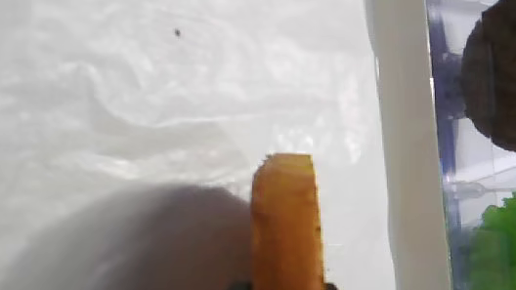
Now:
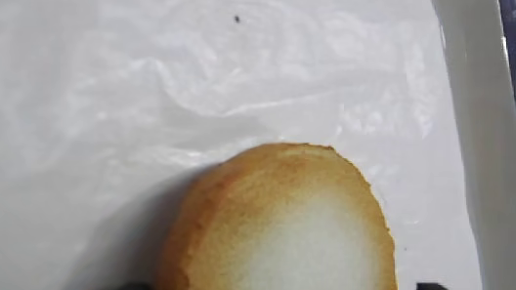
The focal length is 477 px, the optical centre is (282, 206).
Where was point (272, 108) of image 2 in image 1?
[206, 124]
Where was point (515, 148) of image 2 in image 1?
[435, 181]
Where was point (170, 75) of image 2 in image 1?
[102, 81]
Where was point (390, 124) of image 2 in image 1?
[321, 149]
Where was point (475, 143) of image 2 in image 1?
[399, 173]
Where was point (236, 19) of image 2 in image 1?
[177, 32]
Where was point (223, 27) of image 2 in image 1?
[162, 39]
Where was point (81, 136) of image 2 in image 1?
[0, 135]
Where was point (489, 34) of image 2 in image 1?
[418, 73]
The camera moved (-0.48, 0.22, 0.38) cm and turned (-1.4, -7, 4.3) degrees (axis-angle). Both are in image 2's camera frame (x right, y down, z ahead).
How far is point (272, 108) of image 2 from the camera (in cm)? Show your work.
Same point in image 1: (206, 124)
Lens distortion: small
With the camera's turn undone = (206, 124) rotated by (1.4, 7, -4.3) degrees = (258, 117)
Shift in x = 258 − 272 = -14 px
Pixels from centre = 258 − 282 = -24 px
Depth = (focal length × move right − pixels from centre × move ahead) / shift = (477 × (-0.48) − (-24) × 0.38) / (-14) = (-228.96 − (-9.12)) / (-14) = -219.84 / (-14) = 15.7 cm
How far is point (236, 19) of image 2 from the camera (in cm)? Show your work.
Same point in image 1: (177, 32)
Lens distortion: small
With the camera's turn undone = (177, 32) rotated by (1.4, 7, -4.3) degrees = (223, 29)
Shift in x = 223 − 236 = -13 px
Pixels from centre = 223 − 282 = -59 px
Depth = (focal length × move right − pixels from centre × move ahead) / shift = (477 × (-0.48) − (-59) × 0.38) / (-13) = (-228.96 − (-22.42)) / (-13) = -206.54 / (-13) = 15.9 cm
